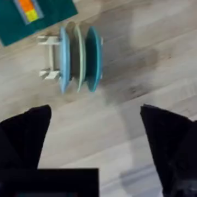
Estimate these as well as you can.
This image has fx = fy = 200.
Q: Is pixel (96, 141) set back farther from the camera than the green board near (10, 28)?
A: yes
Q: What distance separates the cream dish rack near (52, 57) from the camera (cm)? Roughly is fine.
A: 40 centimetres
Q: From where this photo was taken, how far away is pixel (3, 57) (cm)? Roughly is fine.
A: 40 centimetres
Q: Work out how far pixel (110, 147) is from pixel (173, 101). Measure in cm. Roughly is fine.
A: 18 centimetres
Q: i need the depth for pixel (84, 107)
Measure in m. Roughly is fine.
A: 0.44 metres
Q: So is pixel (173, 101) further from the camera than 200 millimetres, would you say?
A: yes
